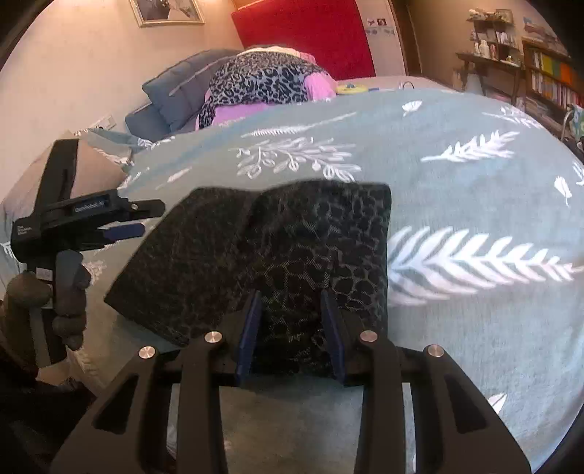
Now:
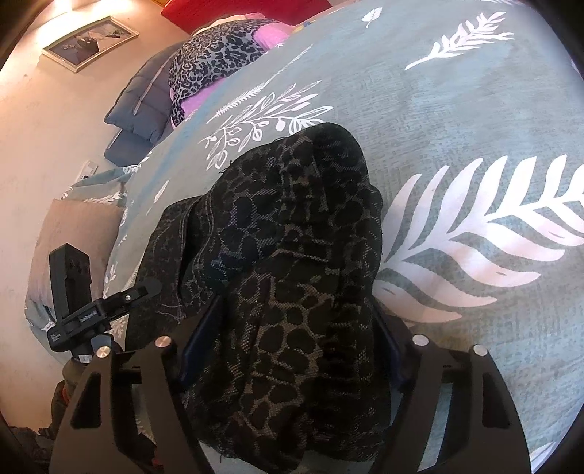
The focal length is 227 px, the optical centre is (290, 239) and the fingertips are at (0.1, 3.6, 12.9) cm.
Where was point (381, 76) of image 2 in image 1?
[403, 159]
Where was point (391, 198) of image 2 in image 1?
[390, 235]
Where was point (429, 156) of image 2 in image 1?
[419, 218]
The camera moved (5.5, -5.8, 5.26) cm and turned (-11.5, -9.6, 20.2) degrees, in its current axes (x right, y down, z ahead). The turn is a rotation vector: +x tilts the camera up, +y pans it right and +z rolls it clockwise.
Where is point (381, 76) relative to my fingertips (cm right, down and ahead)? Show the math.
Match in image 1: (403, 159)
Lens distortion: too large to triangulate
Depth by eye ≈ 19.3 cm
Right of the camera ≈ 10.5 cm
Down from the camera ≈ -18.7 cm
Offset = (right, down, depth) - fingertips = (10.5, -18.7, 19.3) - (0.1, 3.6, 12.9) = (10.4, -22.3, 6.4) cm
Between the fingers? no
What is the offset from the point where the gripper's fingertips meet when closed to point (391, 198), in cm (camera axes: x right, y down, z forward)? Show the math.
Match in image 1: (390, 235)
Lens distortion: small
Corrected for the turn = (390, 235) rotated by (11.5, 9.6, -20.2) degrees = (427, 140)
Shift in y = 140 - 198 = -58 px
Pixels from centre = 140 - 239 = -99 px
Depth = (focal length × move down - pixels from centre × move ahead) / shift = (227 × (-5.8) - (-99) × 5.26) / (-58) = (-1316.6 - (-520.74)) / (-58) = -795.86 / (-58) = 13.7 cm
Right of the camera ≈ 6.7 cm
Down from the camera ≈ -2.7 cm
Offset = (right, down, depth) - fingertips = (6.7, -2.7, 13.7) - (0.1, 3.6, 12.9) = (6.6, -6.3, 0.8) cm
Between the fingers? no
